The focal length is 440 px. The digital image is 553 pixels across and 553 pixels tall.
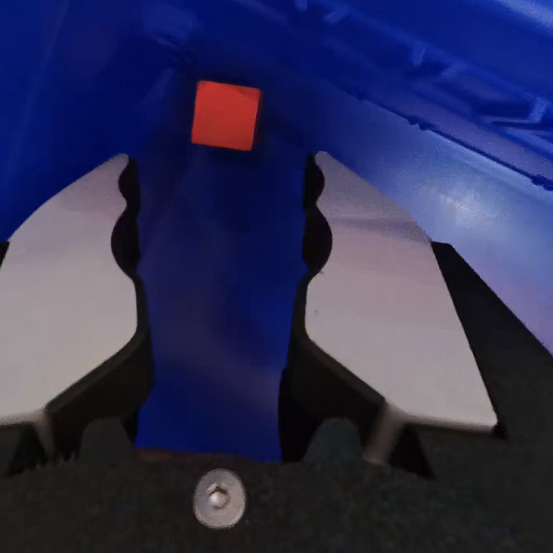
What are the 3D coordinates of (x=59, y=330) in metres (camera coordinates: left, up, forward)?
(0.036, -0.008, 0.072)

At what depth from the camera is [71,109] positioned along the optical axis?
0.098m

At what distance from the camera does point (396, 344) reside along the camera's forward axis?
7.7 cm

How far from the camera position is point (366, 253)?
92 millimetres

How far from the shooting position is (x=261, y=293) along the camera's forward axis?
0.591ft

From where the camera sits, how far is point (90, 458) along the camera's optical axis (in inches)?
2.32

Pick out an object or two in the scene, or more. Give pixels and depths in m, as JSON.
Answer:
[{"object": "red cube", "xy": [224, 114], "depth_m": 0.130}, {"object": "blue bin", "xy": [18, 61], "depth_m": 0.072}]

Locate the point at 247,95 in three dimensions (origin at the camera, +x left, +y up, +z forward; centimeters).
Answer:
(0.9, 5.6, 12.8)

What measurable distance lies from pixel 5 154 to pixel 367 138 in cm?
11.5

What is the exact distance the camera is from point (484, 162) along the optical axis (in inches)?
6.14

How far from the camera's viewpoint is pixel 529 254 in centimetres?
16.9

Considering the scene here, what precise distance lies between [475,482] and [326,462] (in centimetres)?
1.9

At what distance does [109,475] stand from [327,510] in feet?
0.080

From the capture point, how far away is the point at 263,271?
6.94 inches
